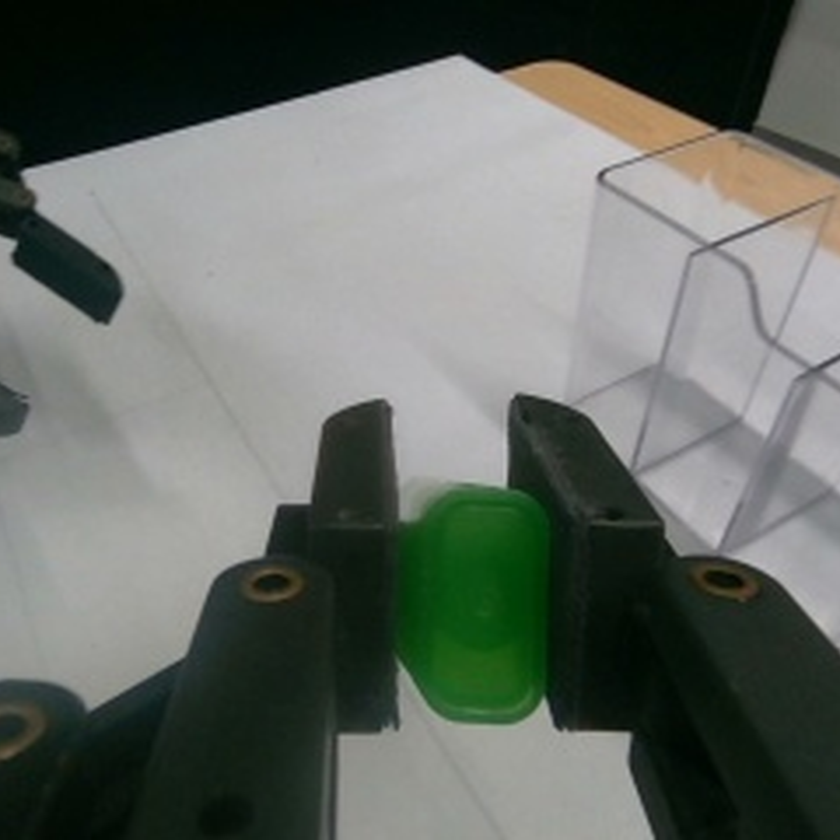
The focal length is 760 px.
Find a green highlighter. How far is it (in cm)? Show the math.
Pixel: (474, 547)
Opposite edges: (468, 719), (477, 488)
Span in the image = √((477 - 468)² + (719 - 488)²) = 231 px
True span ≈ 2.5 cm
Distance = focal length × true span / span in the image = 760 × 2.5 / 231 = 8.2 cm
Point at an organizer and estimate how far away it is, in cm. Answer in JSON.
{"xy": [831, 383], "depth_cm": 18.5}
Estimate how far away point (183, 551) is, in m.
0.263
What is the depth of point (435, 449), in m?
0.291
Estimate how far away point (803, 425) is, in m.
0.197
